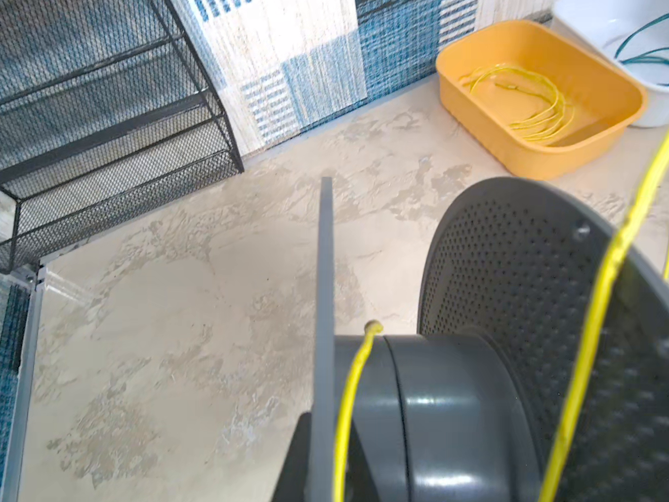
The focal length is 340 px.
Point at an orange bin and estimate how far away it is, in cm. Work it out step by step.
Pixel: (603, 94)
Opposite edges: (482, 143), (578, 46)
Size in the image = sqrt((578 - 482)**2 + (143 - 46)**2) = 136 px
Actual size ~ 17.4 cm
Depth = focal length * actual size / size in the image = 340 * 17.4 / 136 = 43.5 cm
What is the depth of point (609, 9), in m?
0.537
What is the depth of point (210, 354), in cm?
40.5
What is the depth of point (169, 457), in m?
0.356
